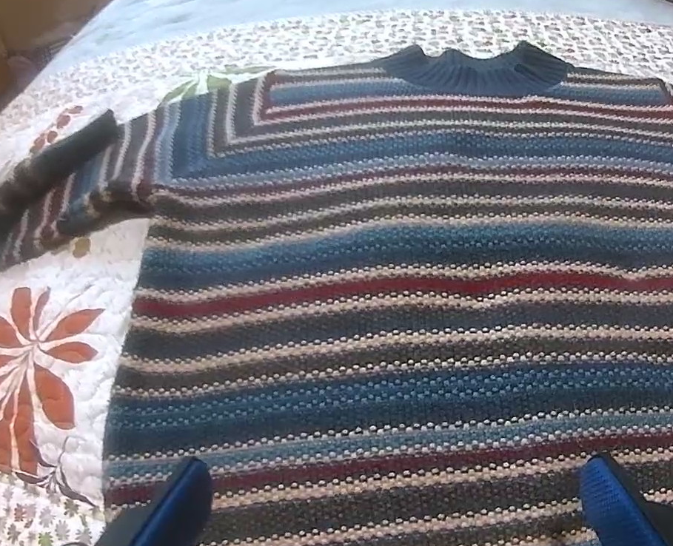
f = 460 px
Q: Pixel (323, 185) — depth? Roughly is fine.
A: approx. 32 cm
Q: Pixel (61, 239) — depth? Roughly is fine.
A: approx. 35 cm
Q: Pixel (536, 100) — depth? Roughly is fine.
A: approx. 36 cm
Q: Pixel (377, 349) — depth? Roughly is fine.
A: approx. 24 cm
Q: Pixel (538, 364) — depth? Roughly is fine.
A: approx. 22 cm
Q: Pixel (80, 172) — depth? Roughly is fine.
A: approx. 40 cm
